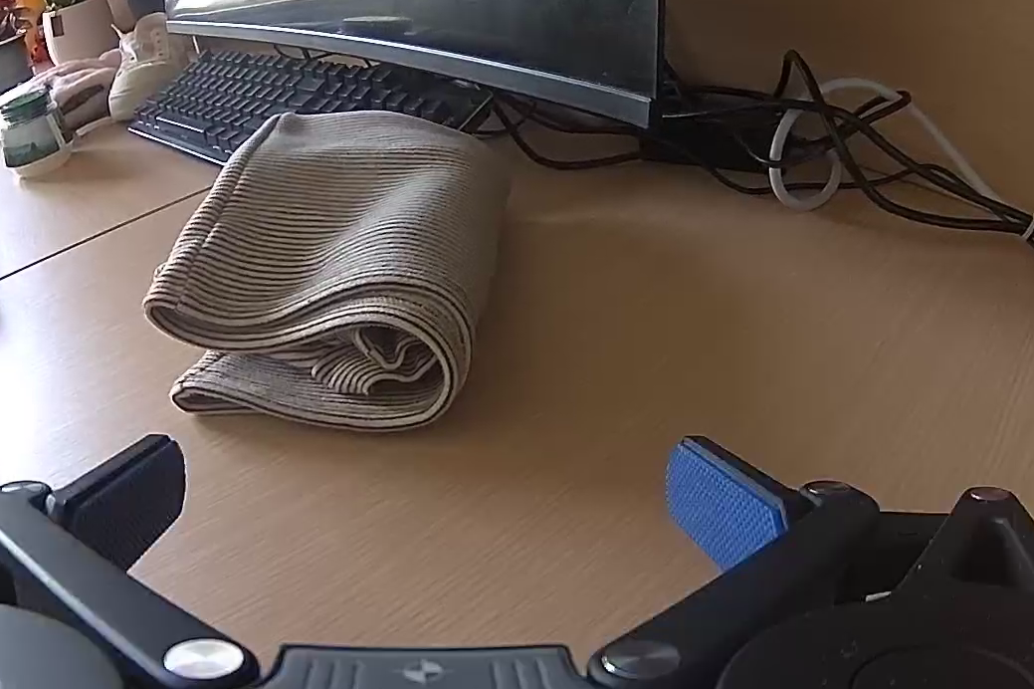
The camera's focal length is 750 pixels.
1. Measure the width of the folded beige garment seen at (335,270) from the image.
14.9 cm
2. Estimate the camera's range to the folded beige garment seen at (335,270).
32.2 cm
